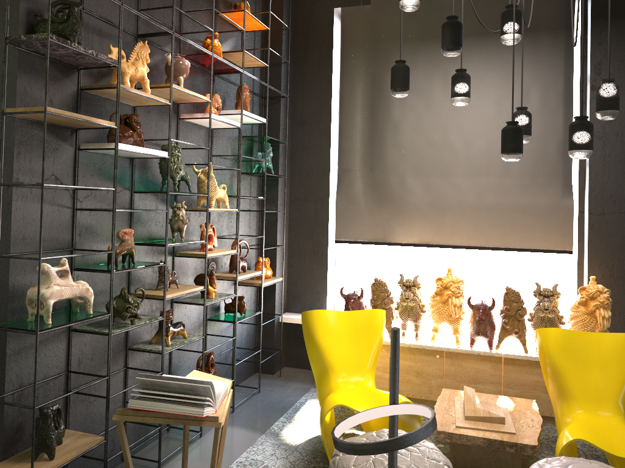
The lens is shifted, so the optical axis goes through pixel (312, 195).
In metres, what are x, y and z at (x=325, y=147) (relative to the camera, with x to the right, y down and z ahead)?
(0.13, -0.48, 5.50)

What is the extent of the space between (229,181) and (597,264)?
3181mm

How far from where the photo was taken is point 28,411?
273 cm

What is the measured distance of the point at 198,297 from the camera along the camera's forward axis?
4.11 m

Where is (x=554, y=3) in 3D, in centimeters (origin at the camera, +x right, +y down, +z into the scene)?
(218, -172, 485)

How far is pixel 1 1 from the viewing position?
2.62 metres

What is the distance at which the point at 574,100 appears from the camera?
503cm

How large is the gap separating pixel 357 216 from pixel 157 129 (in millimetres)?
2330

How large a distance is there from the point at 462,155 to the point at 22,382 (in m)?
3.93

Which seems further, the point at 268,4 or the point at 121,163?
the point at 268,4

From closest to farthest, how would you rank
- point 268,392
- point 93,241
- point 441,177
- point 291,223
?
point 93,241 → point 268,392 → point 441,177 → point 291,223

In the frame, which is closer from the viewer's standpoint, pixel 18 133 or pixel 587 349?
pixel 18 133

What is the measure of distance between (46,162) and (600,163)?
414cm

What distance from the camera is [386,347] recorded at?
463 centimetres

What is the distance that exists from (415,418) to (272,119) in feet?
10.1

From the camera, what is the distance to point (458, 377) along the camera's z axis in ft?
14.5

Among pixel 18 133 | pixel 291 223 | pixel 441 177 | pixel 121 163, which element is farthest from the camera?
pixel 291 223

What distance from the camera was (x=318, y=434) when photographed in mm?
3913

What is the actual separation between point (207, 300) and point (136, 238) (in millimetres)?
788

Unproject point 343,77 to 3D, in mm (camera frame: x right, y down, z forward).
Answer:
(318, -1195, 5467)

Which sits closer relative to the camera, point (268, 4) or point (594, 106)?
point (594, 106)

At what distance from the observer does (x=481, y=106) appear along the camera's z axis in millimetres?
5027

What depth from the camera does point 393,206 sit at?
522cm
